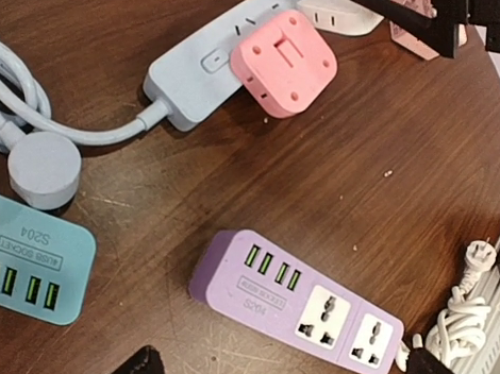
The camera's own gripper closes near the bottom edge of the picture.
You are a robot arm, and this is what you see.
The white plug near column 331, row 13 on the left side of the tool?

No

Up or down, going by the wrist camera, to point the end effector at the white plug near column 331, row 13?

Go up.

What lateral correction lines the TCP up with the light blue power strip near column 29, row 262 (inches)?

Around 4.6 in to the left.

